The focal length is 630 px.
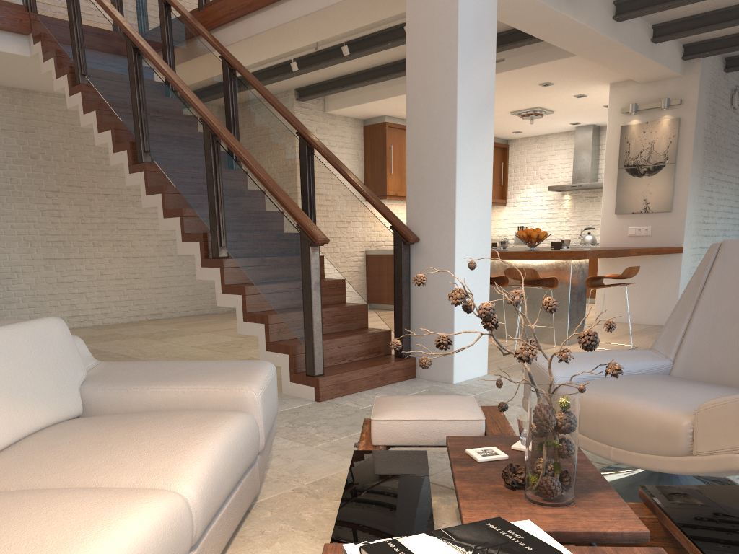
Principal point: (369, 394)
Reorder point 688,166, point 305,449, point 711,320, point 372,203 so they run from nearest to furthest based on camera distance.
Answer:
point 711,320, point 305,449, point 372,203, point 688,166

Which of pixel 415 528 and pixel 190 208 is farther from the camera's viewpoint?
pixel 190 208

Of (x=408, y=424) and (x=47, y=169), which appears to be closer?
(x=408, y=424)

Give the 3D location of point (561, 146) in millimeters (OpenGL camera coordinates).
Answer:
(3288, 4245, -10757)

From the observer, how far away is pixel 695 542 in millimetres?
1398

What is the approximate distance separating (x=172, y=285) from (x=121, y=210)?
48.2 inches

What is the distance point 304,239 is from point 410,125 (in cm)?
126

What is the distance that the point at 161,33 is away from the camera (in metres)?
6.17

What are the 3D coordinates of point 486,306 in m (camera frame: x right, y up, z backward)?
(0.25, 0.19, -1.36)

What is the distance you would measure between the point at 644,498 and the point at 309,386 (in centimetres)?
275

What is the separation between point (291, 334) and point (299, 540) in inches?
99.2

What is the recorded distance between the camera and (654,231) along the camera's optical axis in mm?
7397

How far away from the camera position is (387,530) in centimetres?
155

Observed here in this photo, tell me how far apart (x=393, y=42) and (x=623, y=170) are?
3.21 m

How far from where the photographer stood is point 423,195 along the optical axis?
14.7 ft

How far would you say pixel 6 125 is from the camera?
737 cm

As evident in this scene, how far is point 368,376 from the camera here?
4.43 meters

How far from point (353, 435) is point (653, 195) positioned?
5.76 metres

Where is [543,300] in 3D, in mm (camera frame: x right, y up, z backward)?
(381, 205, -1376)

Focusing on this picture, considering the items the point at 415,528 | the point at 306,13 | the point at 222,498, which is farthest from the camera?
the point at 306,13

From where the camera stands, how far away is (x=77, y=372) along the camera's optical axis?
2.44 m

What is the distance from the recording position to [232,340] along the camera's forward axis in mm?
6899

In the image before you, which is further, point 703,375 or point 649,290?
point 649,290
